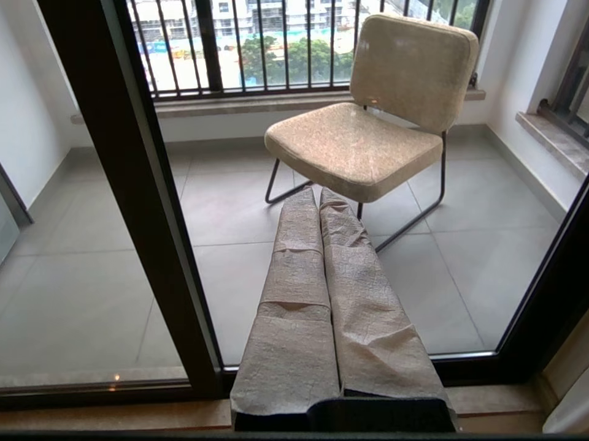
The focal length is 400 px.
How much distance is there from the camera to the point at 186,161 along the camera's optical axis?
212.4 cm

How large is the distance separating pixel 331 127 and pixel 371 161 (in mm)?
299

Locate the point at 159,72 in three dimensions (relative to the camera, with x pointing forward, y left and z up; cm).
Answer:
(210.9, 70.8, 77.8)

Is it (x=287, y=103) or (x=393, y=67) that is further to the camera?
(x=287, y=103)

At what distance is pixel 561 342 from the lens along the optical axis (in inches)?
38.14

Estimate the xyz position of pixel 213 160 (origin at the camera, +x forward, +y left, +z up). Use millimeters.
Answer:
(2118, 424, 312)

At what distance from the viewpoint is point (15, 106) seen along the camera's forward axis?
177.9cm

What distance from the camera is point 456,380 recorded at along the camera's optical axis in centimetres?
121.9

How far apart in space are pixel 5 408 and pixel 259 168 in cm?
139.1

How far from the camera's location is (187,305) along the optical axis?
916mm

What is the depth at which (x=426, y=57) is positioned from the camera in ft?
4.889

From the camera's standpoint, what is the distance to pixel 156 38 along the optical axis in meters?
1.997

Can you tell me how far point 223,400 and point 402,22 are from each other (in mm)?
1452

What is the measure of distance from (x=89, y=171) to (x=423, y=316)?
180.4cm

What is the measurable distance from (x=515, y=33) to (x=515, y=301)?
1265mm

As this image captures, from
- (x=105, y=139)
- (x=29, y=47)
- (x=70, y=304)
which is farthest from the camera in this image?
(x=29, y=47)

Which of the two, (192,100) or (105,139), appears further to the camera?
(192,100)

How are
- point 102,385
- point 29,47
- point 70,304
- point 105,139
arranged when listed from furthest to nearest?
1. point 29,47
2. point 70,304
3. point 102,385
4. point 105,139

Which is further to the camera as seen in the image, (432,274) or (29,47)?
(29,47)

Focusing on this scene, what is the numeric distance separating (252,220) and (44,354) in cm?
92.8

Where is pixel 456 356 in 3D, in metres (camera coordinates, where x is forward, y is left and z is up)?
(1.213, -0.486, -0.410)

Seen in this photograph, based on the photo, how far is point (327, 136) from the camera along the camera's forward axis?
1.600 metres

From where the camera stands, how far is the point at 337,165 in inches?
56.39
